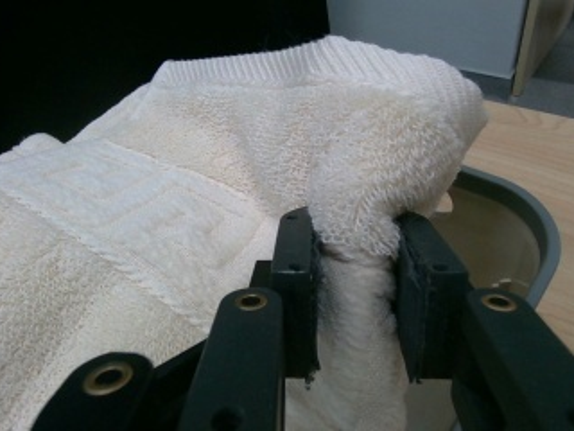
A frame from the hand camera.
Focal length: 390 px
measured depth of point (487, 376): 60 mm.
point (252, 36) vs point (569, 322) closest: Point (569, 322).
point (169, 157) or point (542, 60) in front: Point (169, 157).
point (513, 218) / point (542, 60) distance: 1476 mm.
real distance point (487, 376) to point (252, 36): 1167 mm.
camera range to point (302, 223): 97 mm.
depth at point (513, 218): 168 mm.
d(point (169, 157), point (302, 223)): 96 mm.
